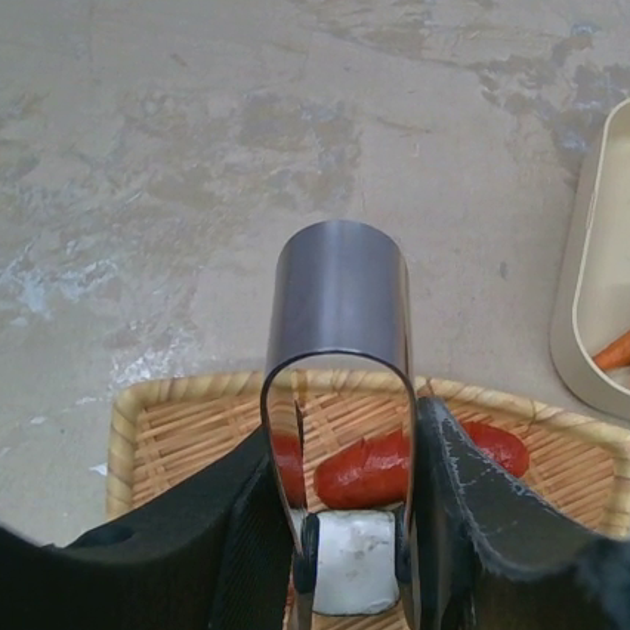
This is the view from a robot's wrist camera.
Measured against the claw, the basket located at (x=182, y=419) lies left.
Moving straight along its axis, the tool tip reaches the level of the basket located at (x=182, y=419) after 65 mm.
